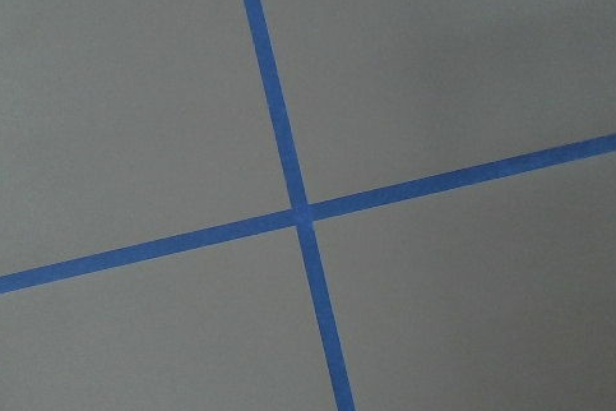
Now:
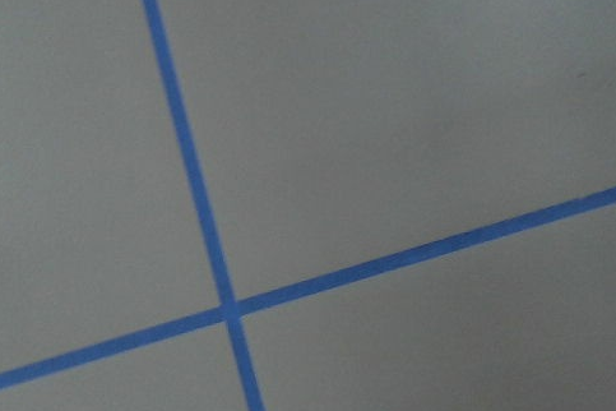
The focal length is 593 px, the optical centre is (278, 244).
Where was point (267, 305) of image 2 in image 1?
[342, 211]
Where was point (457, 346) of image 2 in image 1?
[548, 268]
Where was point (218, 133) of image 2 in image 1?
[301, 18]
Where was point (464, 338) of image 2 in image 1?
[557, 261]
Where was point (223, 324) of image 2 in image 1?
[293, 228]
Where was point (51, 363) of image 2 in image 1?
[107, 257]
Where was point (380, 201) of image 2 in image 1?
[476, 103]
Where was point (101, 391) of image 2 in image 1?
[159, 290]
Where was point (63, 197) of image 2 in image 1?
[127, 79]
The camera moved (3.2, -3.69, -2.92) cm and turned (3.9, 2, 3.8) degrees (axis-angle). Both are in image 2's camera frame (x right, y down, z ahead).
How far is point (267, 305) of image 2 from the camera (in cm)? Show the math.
Match in image 1: (342, 211)
Lens distortion: small
With the camera's turn undone = (342, 211) rotated by (-3.9, -2, -3.8) degrees = (320, 248)
Disparity in y = 248 - 305 = -57 px
Pixels from centre = 248 - 244 = 4 px
Depth = (focal length * move down - pixels from centre * move ahead) / disparity = (593 * (-3.69) - 4 * (-2.92)) / (-57) = (-2188.17 - (-11.68)) / (-57) = -2176.49 / (-57) = 38.2 cm
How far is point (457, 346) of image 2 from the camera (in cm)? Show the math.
Match in image 1: (548, 268)
Lens distortion: small
With the camera's turn undone = (548, 268) rotated by (-3.9, -2, -3.8) degrees = (527, 291)
Disparity in x = 527 - 457 = 70 px
Pixels from centre = 527 - 278 = 249 px
Depth = (focal length * move right - pixels from centre * move ahead) / disparity = (593 * 3.2 - 249 * (-2.92)) / 70 = (1897.6 - (-727.08)) / 70 = 2624.68 / 70 = 37.5 cm
